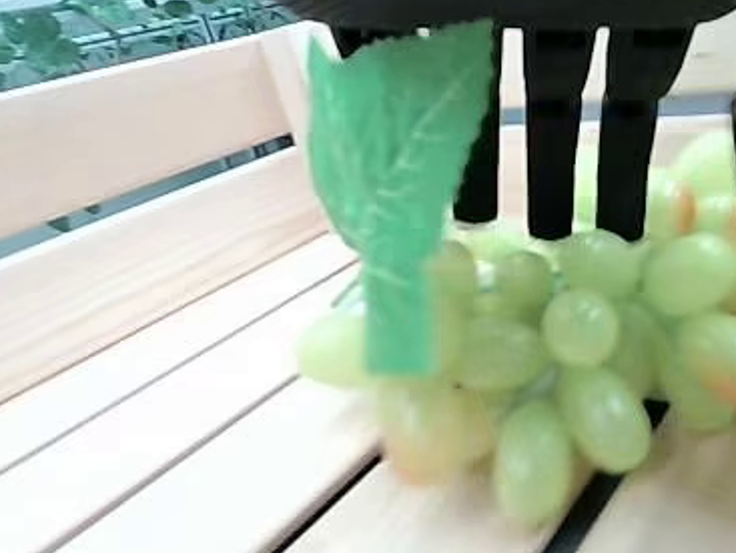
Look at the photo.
Relative to the camera, the point at (612, 39) sits at a depth of 9.5 cm.
The distance from the camera to the point at (710, 357) is 14.2 cm.
The camera's distance to the point at (458, 189) comes out to 12.4 cm.
The additional distance from the camera to the point at (75, 237), beyond the point at (622, 399), is 18.1 cm.
The depth of the point at (137, 193) is 34.1 cm.
